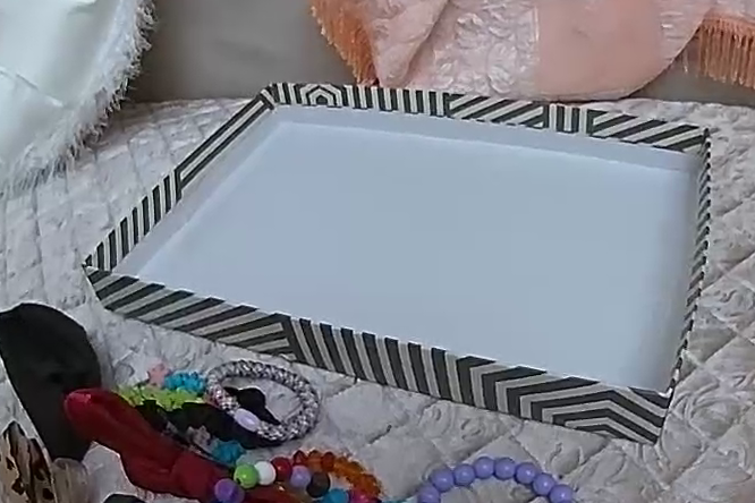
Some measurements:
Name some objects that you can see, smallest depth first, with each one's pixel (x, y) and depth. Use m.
black fabric hair accessory: [200, 426]; 0.288 m
multicolored beaded bracelet: [305, 418]; 0.321 m

